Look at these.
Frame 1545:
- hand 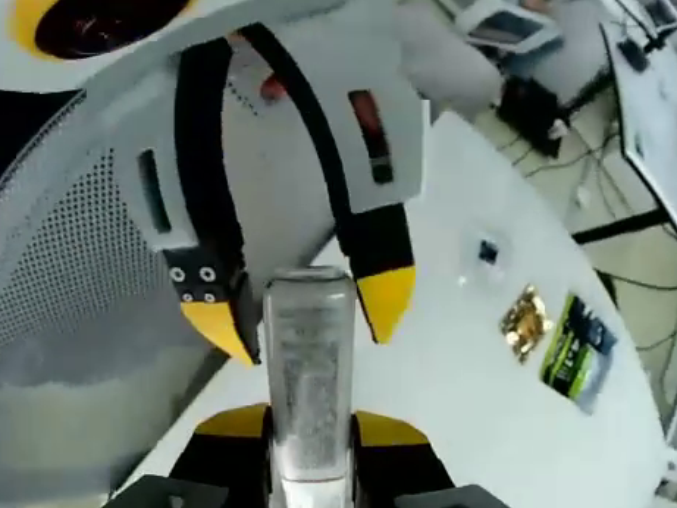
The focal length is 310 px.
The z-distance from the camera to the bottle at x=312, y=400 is 9.2 centimetres.
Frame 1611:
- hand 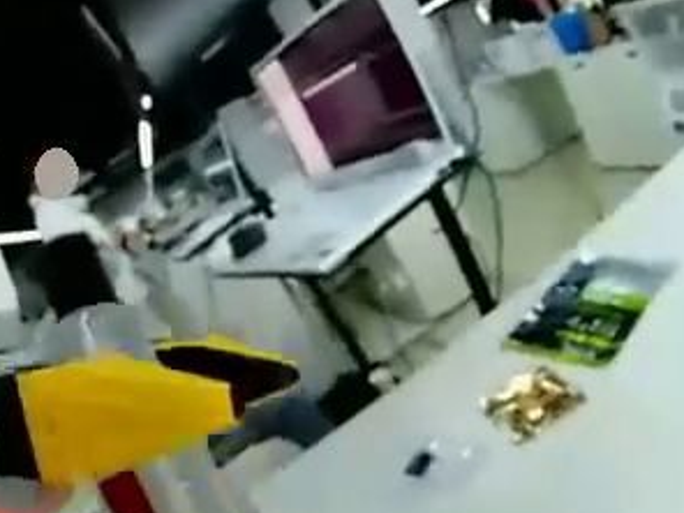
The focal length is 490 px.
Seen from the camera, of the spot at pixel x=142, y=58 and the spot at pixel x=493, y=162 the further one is the spot at pixel x=493, y=162.
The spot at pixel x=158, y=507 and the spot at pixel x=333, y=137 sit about 69.4 centimetres from each other.
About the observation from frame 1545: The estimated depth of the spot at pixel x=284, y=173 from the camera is 28.3 centimetres.
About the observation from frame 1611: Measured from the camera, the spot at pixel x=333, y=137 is 75.3 centimetres away.
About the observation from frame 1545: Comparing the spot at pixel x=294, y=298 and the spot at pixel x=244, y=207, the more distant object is the spot at pixel x=244, y=207.
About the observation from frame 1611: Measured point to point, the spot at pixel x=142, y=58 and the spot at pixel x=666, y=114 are 189.1 centimetres apart.
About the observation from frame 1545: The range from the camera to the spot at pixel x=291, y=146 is 28.8 centimetres.
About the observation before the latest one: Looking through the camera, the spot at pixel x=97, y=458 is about 20.2 centimetres away.
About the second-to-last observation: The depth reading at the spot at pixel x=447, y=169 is 30.9 centimetres.
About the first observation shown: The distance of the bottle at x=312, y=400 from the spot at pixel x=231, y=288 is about 4.6 centimetres.
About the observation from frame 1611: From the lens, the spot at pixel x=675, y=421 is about 24.3 centimetres away.
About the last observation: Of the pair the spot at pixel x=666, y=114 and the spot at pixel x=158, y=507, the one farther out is the spot at pixel x=666, y=114.
